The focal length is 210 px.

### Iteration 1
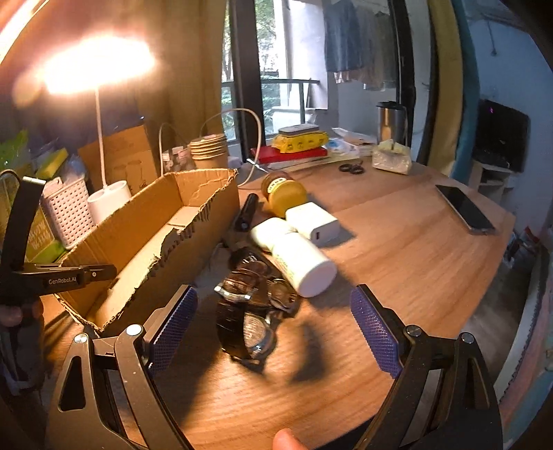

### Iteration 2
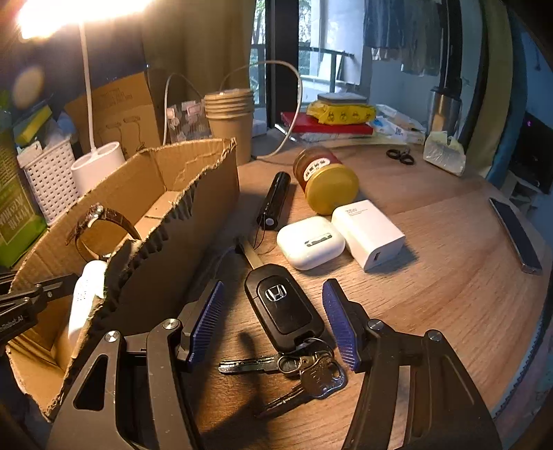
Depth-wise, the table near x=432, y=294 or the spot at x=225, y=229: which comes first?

the table near x=432, y=294

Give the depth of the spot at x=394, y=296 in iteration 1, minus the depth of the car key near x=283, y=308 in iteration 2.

5.1 centimetres

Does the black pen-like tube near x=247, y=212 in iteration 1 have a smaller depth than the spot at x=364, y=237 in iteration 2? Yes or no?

no

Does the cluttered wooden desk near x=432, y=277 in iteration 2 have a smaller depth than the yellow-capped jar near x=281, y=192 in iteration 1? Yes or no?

yes

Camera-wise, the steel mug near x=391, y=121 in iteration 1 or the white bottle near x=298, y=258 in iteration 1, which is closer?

the white bottle

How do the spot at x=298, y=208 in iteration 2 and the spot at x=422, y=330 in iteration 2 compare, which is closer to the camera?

the spot at x=422, y=330 in iteration 2

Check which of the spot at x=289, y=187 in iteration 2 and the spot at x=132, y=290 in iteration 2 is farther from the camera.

the spot at x=289, y=187 in iteration 2

